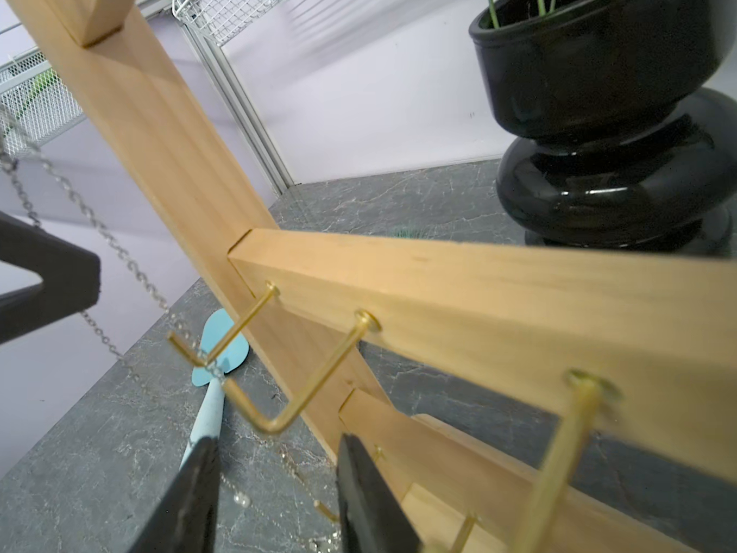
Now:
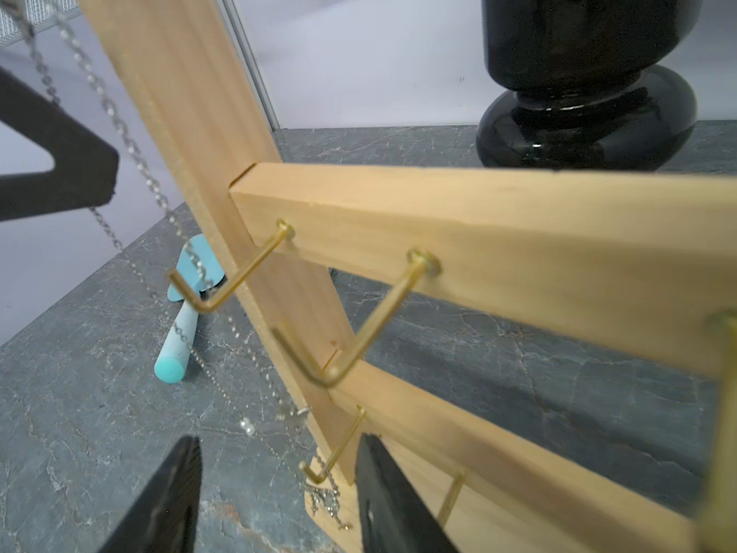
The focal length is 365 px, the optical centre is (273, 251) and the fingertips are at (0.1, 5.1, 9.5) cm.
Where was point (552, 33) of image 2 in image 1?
[559, 80]
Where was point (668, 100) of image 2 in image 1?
[718, 126]
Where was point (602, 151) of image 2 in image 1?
[645, 193]
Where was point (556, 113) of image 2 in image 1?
[584, 157]
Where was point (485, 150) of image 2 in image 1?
[507, 199]
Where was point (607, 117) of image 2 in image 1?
[647, 154]
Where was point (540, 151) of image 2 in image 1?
[572, 199]
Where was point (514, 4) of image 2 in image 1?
[512, 55]
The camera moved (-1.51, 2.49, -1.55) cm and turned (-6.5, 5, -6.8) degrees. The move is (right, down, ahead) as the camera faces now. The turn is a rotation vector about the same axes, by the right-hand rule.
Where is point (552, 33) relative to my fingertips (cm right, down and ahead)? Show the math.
Same point in image 1: (559, 80)
Lens distortion: small, but non-square pixels can throw off triangulation
Depth ~ 17.1 cm
Right of the camera ~ 13.0 cm
Down from the camera ~ -9.5 cm
Offset = (right, down, depth) - fingertips = (13.0, -9.5, 17.1) - (0.1, 5.1, 9.5) = (12.9, -14.6, 7.6) cm
Between the fingers? no
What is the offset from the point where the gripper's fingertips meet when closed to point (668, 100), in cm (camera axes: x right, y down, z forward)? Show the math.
Same point in image 1: (718, 126)
Lens distortion: small
Corrected for the turn = (718, 126) rotated by (6.5, -5, 6.8) degrees = (673, 142)
Parallax in y = 142 - 100 = 42 px
Pixels from centre = 142 - 251 = -109 px
Depth = (focal length * move down - pixels from centre * move ahead) / parallax = (365 * 2.49 - (-109) * (-1.55)) / 42 = (908.85 - 168.95) / 42 = 739.9 / 42 = 17.6 cm
Right of the camera ~ 19.1 cm
Down from the camera ~ -6.8 cm
Offset = (right, down, depth) - fingertips = (19.1, -6.8, 17.6) - (0.1, 5.1, 9.5) = (19.0, -11.9, 8.1) cm
Between the fingers? no
